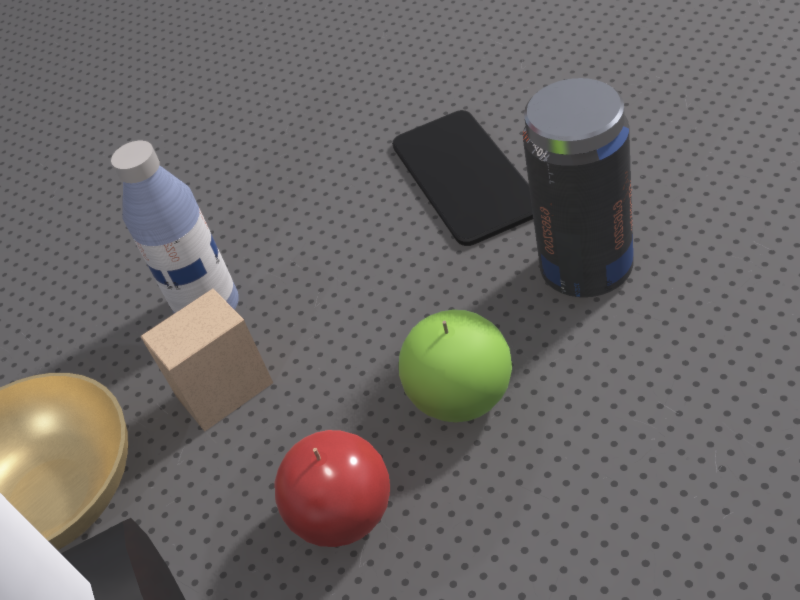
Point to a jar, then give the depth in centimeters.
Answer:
[580,186], 64.7 centimeters

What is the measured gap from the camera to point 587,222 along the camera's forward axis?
2.199 ft

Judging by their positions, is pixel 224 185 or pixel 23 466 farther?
pixel 224 185

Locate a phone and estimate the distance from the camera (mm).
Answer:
[465,177], 835 mm

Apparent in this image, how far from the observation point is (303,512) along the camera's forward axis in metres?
0.594

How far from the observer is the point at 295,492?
1.957 feet

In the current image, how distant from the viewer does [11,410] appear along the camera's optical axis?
2.383 feet

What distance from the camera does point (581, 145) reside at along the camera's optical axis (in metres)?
0.626

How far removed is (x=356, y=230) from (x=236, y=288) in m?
0.109

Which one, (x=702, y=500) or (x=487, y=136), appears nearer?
(x=702, y=500)

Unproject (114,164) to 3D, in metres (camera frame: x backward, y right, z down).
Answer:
(-0.688, -0.196, -0.093)

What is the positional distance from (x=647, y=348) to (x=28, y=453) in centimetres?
44.9

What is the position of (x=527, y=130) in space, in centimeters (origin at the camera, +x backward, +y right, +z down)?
(-64.7, 8.2, -11.0)

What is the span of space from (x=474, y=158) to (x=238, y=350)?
0.280m

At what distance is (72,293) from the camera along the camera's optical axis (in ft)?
2.775

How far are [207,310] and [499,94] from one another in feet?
1.214

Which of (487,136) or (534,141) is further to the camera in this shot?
(487,136)

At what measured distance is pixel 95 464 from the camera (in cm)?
71.1

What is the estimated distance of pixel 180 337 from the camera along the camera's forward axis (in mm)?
683
